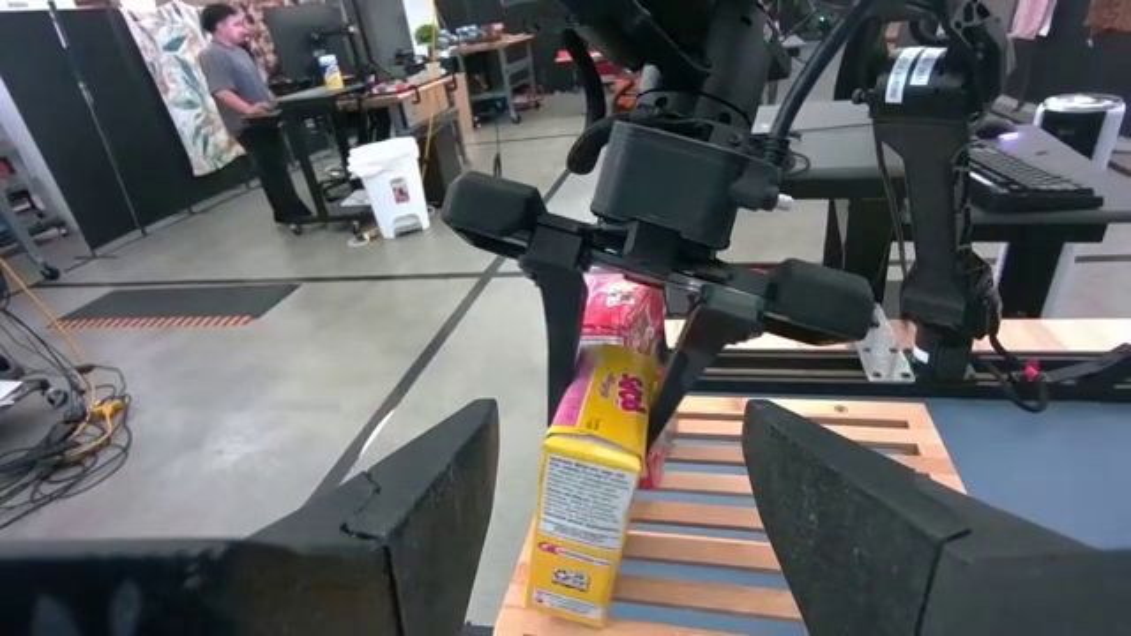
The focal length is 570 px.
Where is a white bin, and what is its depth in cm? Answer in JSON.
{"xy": [382, 161], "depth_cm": 384.6}
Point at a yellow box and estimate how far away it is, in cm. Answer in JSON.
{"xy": [594, 442], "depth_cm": 22.7}
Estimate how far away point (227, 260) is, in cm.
410.8
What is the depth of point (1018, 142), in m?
1.201
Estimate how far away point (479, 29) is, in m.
5.731
